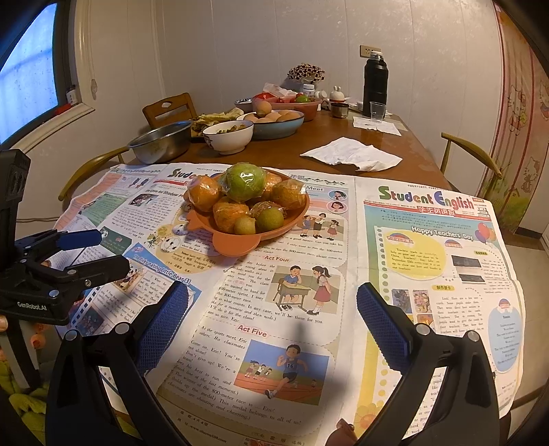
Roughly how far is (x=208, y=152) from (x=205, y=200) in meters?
0.286

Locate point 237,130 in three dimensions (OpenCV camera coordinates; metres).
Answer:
(-0.068, -0.191, 0.388)

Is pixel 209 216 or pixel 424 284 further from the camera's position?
pixel 209 216

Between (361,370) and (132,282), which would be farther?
(132,282)

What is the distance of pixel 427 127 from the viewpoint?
91.3 cm

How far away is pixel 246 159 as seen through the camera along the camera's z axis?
412 mm

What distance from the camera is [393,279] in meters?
0.175

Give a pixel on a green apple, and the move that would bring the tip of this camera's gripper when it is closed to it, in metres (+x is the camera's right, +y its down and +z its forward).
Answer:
[245,182], offset (-0.028, -0.082, 0.086)

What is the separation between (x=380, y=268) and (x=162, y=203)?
31.3 centimetres

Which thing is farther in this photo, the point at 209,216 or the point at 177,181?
the point at 177,181

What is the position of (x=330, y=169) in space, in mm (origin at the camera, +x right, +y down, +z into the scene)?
(103, -100, 351)

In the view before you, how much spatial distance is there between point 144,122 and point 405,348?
1556mm

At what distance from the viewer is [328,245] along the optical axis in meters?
0.217

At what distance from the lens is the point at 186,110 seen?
118.0 centimetres

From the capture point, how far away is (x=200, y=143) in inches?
21.00

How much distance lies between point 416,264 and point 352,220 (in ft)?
0.313

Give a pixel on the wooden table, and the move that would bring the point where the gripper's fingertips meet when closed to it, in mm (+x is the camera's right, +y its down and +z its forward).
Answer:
[328, 130], offset (161, -311, 415)

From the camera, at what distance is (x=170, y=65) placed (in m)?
1.016

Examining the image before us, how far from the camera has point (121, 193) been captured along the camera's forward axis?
361 millimetres
